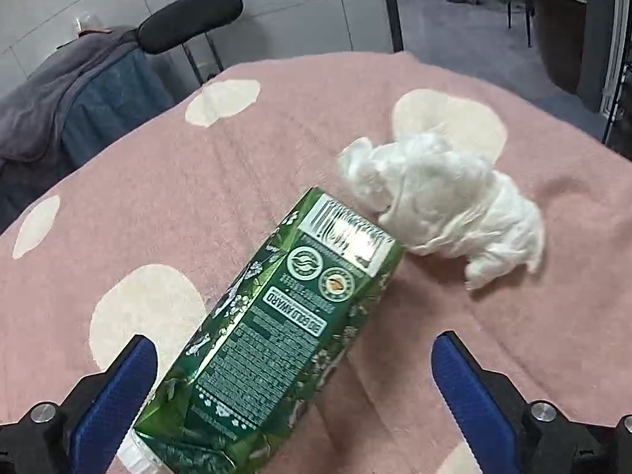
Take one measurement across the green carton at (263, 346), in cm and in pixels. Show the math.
Real span ≈ 4.5 cm
Endpoints: (212, 311), (321, 386)
Span in the image = √((321 − 212)² + (386 − 311)²) = 132 px
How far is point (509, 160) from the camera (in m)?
0.161
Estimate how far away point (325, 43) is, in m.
1.074
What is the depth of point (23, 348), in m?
0.184
